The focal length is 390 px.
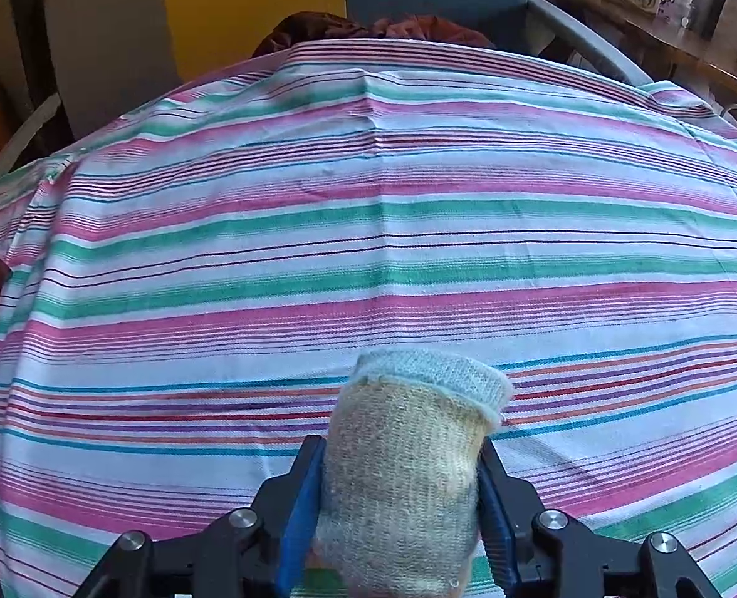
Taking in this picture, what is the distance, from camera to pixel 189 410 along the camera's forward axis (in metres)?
0.155

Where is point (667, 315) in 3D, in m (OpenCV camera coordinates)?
(0.162, 0.004, 0.165)

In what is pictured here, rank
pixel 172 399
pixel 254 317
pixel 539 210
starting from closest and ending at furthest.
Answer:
1. pixel 172 399
2. pixel 254 317
3. pixel 539 210

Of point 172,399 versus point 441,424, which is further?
point 172,399

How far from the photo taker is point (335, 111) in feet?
0.889

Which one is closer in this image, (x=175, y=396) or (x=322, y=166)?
(x=175, y=396)

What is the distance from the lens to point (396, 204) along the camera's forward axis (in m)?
0.214

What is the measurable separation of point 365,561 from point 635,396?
14.1cm

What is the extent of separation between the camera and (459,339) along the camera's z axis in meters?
0.166

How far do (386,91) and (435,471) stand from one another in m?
0.286

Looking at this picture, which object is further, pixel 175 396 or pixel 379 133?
pixel 379 133

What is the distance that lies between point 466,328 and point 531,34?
0.834 metres

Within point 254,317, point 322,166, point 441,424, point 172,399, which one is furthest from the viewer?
point 322,166

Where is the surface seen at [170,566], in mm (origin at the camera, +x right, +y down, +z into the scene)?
(-43, 54, 59)

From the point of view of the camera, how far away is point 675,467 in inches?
4.72

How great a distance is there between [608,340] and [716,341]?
0.082m

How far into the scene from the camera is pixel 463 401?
97 millimetres

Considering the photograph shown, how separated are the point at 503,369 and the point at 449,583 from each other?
3.88 inches

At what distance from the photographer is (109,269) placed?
207mm

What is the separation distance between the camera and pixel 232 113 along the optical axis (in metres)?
0.291

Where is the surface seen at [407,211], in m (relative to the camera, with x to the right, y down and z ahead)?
(0.021, -0.049, 0.211)

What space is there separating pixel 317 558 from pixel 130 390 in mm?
121

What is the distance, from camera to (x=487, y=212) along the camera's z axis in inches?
8.20
